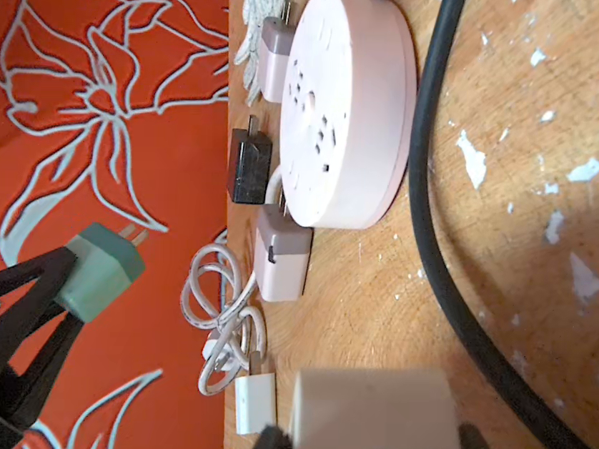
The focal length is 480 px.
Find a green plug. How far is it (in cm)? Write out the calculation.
Position in the image: (104, 272)
Edges: (67, 245), (118, 296)
Span in the image = sqrt((118 - 67)**2 + (296 - 245)**2) = 72 px
Real span ~ 4.3 cm
Depth = focal length * real span / span in the image = 480 * 4.3 / 72 = 28.7 cm
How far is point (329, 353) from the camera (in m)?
0.26
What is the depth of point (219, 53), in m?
0.73
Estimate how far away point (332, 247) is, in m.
0.26
